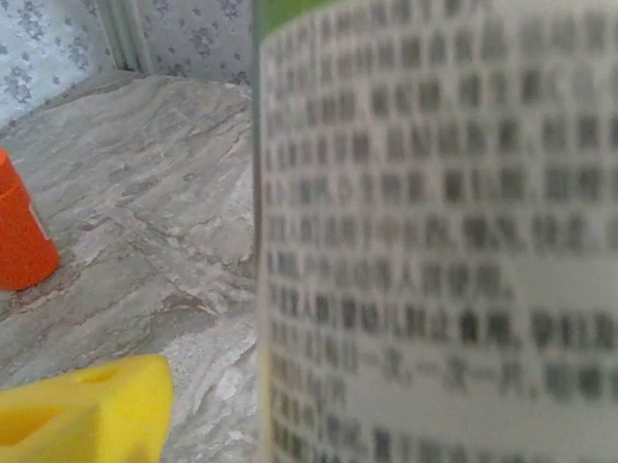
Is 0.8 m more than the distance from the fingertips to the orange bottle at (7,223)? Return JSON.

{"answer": true}

